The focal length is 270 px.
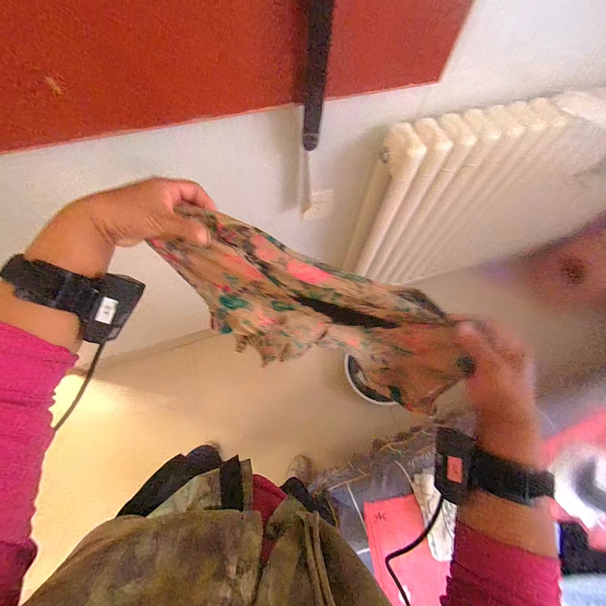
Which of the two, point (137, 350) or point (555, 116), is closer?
point (555, 116)

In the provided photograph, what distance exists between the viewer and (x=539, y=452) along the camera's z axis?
2.573 feet

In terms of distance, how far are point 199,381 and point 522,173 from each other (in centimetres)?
140.7

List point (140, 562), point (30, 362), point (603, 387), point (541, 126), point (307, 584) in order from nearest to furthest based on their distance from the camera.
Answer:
1. point (140, 562)
2. point (307, 584)
3. point (30, 362)
4. point (541, 126)
5. point (603, 387)

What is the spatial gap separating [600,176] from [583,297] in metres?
0.41

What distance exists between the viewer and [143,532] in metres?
0.22

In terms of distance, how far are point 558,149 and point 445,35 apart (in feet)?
1.54

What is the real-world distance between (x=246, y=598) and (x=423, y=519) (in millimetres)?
633

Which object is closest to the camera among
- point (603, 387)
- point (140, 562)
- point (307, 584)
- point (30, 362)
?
point (140, 562)

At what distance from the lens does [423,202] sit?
2.282 feet

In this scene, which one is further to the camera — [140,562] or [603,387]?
[603,387]

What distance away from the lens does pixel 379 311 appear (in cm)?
32.0

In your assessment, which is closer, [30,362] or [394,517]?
[30,362]

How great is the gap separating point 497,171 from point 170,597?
0.89 metres

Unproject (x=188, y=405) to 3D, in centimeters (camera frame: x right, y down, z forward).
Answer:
(-52.6, 47.0, 124.0)

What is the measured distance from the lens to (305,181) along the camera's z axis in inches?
24.25

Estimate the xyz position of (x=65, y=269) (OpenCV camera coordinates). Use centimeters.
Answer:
(-21.0, -3.0, 23.9)

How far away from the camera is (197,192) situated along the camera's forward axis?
310mm

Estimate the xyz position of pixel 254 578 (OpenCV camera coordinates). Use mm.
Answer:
(-38, 213, 209)

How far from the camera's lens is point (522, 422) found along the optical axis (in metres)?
0.28

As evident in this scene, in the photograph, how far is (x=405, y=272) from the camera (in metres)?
1.06

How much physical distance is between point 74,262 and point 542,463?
114.9 centimetres

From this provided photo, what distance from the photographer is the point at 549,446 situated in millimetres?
773
